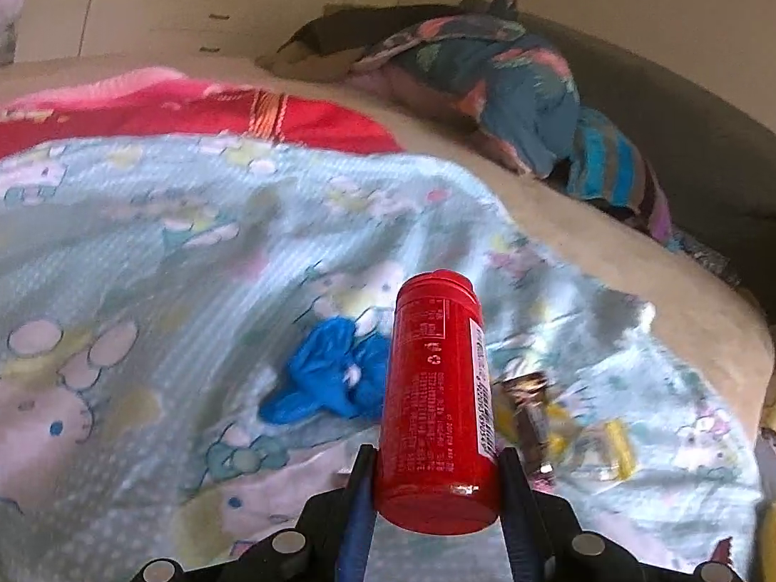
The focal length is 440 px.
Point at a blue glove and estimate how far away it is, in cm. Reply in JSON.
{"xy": [337, 374], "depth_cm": 23.0}
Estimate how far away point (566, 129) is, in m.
0.994
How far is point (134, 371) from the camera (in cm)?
16.6
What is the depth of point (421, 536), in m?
0.184
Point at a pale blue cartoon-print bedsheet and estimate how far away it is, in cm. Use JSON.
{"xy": [79, 341], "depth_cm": 17.4}
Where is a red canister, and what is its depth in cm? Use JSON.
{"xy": [436, 483], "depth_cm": 10.2}
